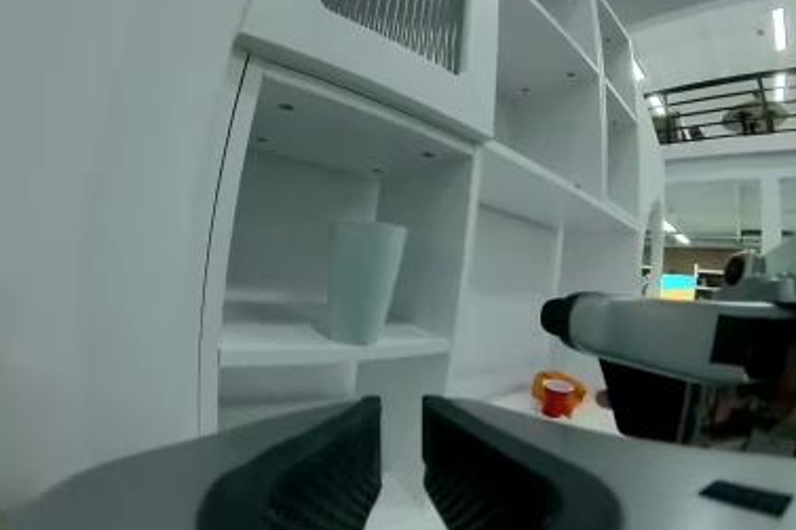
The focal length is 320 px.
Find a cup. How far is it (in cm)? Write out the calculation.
Position in the image: (364, 252)
Opposite edges: (361, 342), (369, 221)
Apparent size = √((369 − 361)² + (342 − 221)²) = 121 px
Physical size ≈ 11.8 cm
Depth = focal length × physical size / apparent size = 320 × 11.8 / 121 = 31.2 cm
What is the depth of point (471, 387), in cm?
74.2
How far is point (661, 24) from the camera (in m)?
3.27
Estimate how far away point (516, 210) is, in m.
0.76
